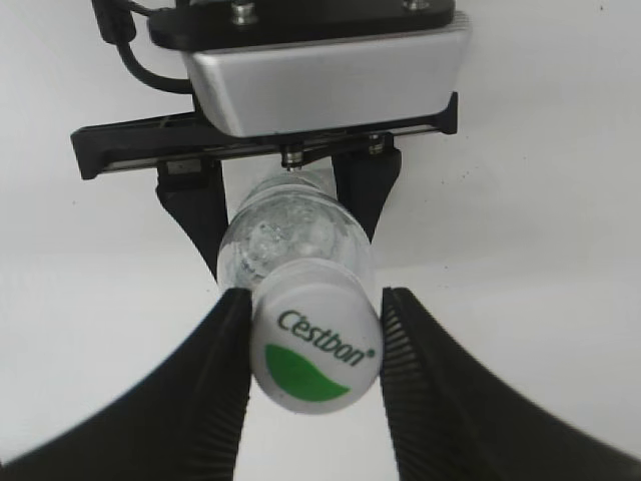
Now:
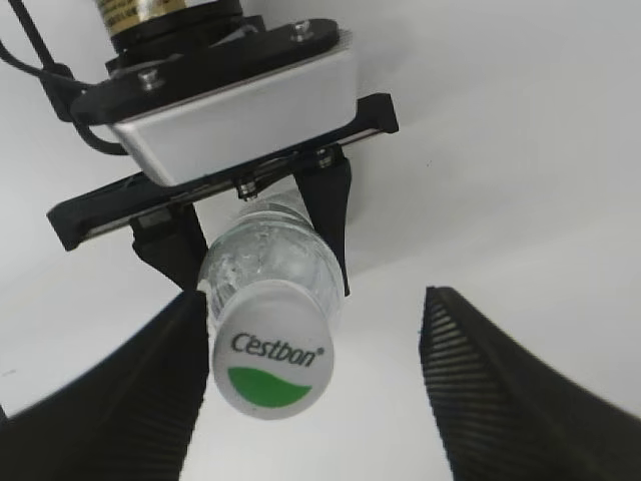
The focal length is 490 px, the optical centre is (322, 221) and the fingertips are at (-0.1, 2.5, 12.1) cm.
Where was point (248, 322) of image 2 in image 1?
[300, 302]
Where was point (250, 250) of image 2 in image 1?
[289, 222]
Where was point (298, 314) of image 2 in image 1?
[356, 306]
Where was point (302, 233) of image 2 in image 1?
[346, 216]
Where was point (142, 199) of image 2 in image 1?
[177, 144]
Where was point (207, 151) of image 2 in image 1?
[286, 107]
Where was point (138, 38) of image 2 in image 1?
out of view
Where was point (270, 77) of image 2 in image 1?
[375, 42]
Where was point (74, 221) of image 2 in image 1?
[99, 150]
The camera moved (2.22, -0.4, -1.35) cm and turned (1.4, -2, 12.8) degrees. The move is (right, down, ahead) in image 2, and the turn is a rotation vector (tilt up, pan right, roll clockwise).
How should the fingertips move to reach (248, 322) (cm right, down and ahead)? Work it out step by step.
In image 1: (300, 302)
Lens distortion: small
With the camera's turn undone = (300, 302) rotated by (-1.4, 2, -12.8) degrees = (337, 315)
Disparity in x = 337 − 248 = 89 px
Pixels from centre = 337 − 322 = 15 px
Depth = (focal length × move right − pixels from centre × move ahead) / disparity = (490 × 2.22 − 15 × (-1.35)) / 89 = (1087.8 − (-20.25)) / 89 = 1108.05 / 89 = 12.4 cm
Right of the camera = (x − centre x) × depth / focal length = (248 − 322) × 12.4 / 490 = -1.9 cm
Down from the camera = (y − centre y) × depth / focal length = (322 − 221) × 12.4 / 490 = 2.6 cm
From the fingertips = (right, down, depth) − fingertips = (-1.9, 2.6, 12.4) − (-0.1, 2.5, 12.1) = (-1.8, 0.1, 0.3) cm
If I closed now, would that point be between the fingertips? yes
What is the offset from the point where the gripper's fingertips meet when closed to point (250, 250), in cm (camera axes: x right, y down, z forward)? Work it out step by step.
In image 1: (289, 222)
Lens distortion: small
With the camera's turn undone = (289, 222) rotated by (-1.4, 2, -12.8) degrees = (308, 239)
Disparity in x = 308 − 250 = 58 px
Pixels from centre = 308 − 322 = -14 px
Depth = (focal length × move right − pixels from centre × move ahead) / disparity = (490 × 2.22 − (-14) × (-1.35)) / 58 = (1087.8 − 18.9) / 58 = 1068.9 / 58 = 18.4 cm
Right of the camera = (x − centre x) × depth / focal length = (250 − 322) × 18.4 / 490 = -2.7 cm
Down from the camera = (y − centre y) × depth / focal length = (250 − 221) × 18.4 / 490 = 1.1 cm
From the fingertips = (right, down, depth) − fingertips = (-2.7, 1.1, 18.4) − (-0.1, 2.5, 12.1) = (-2.6, -1.4, 6.3) cm
If I closed now, would that point be between the fingertips? no
